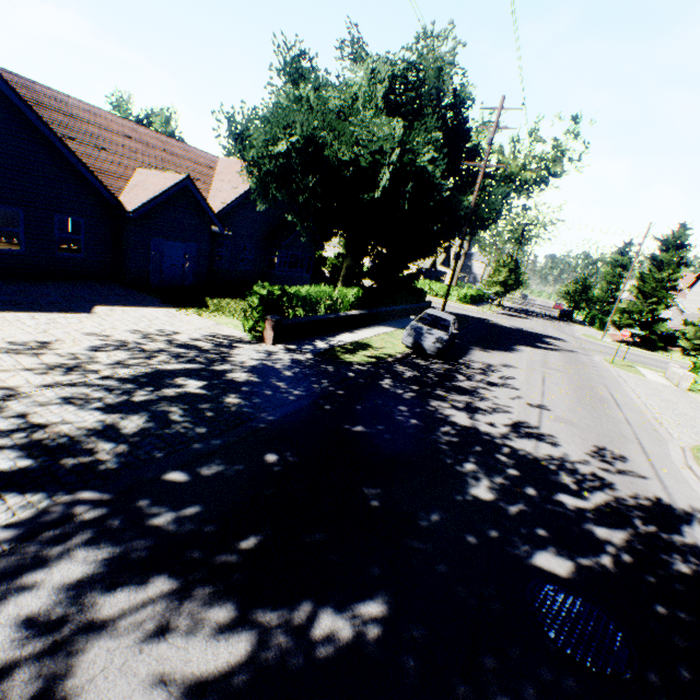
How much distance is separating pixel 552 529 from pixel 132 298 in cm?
1557

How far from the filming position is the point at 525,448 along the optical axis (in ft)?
27.6

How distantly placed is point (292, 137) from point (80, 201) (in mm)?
9275

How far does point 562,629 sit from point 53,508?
6185 mm

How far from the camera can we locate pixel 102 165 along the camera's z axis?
16.0 metres

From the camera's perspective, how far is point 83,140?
16016 mm

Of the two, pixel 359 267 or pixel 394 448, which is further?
pixel 359 267

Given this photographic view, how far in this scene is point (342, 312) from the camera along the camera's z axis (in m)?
16.1

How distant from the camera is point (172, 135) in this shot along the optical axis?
76500 mm

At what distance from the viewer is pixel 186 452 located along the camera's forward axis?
223 inches

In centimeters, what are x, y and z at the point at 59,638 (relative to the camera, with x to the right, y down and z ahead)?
(-249, 247, 300)

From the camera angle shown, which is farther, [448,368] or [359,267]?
[359,267]

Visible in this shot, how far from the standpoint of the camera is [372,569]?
4.31m

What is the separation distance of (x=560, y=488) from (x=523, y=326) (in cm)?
3002

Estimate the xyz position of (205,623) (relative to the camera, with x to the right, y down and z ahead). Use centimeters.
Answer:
(-138, 261, 334)

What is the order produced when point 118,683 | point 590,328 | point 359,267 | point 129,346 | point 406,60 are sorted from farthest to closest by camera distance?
1. point 590,328
2. point 359,267
3. point 406,60
4. point 129,346
5. point 118,683

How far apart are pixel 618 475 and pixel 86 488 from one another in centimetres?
1037

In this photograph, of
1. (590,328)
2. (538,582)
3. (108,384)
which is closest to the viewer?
(538,582)

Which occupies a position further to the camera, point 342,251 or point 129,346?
point 342,251

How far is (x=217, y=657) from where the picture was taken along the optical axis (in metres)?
3.10

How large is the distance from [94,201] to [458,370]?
16801 millimetres

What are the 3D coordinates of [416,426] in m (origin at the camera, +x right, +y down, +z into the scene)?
(1.58, 1.81, 8.34)

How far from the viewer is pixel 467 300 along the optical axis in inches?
1670
